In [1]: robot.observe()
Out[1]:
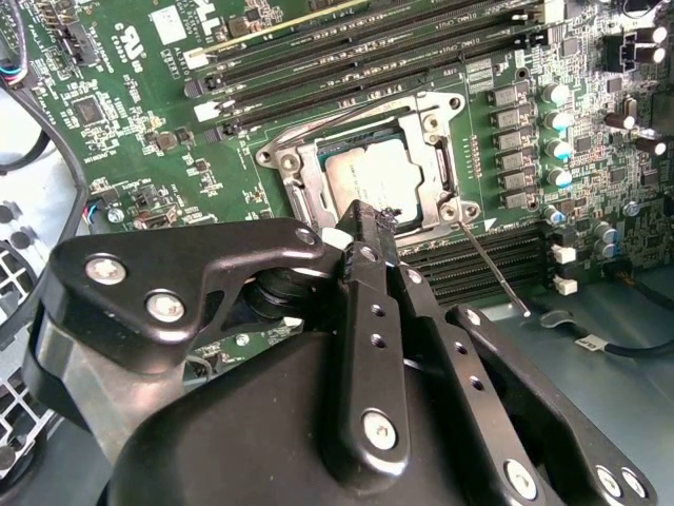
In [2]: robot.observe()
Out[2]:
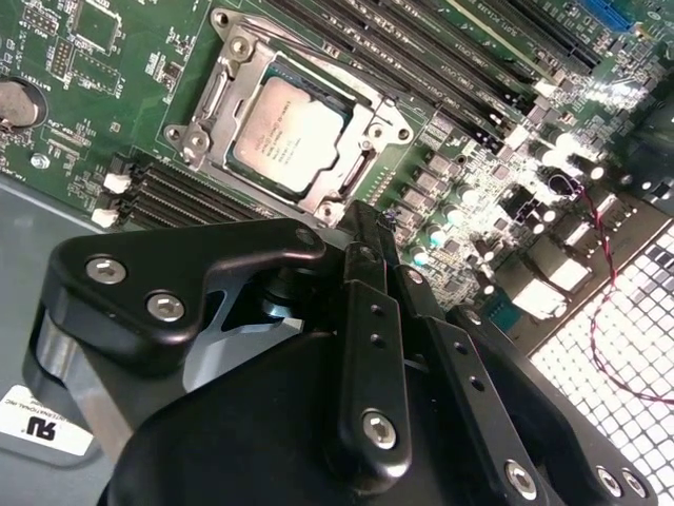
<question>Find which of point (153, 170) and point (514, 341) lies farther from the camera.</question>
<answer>My answer is point (514, 341).</answer>
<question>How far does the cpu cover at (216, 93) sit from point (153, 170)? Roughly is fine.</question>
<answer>It's about 50 millimetres.</answer>
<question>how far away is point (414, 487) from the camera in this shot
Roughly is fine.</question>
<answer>That's 64 millimetres.</answer>
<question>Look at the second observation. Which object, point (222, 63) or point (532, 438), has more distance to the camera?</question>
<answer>Point (222, 63) is the more distant one.</answer>
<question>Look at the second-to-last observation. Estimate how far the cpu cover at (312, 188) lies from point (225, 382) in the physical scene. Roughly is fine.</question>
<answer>Looks like 146 millimetres.</answer>
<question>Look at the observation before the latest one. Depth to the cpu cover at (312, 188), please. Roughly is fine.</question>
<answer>Somewhere near 206 millimetres.</answer>
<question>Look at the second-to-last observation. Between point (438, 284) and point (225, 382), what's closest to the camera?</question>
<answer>Point (225, 382) is closer.</answer>
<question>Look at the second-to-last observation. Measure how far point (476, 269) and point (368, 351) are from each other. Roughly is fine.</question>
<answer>~170 millimetres</answer>
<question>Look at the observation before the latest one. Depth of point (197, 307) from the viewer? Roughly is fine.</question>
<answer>75 millimetres or so.</answer>
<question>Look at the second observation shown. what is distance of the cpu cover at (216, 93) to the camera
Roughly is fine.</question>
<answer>It's about 183 millimetres away.</answer>
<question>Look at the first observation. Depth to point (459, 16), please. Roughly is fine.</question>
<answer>Roughly 176 millimetres from the viewpoint.</answer>
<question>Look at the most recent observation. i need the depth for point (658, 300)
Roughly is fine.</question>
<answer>Approximately 174 millimetres.</answer>
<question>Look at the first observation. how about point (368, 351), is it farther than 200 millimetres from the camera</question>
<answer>no</answer>
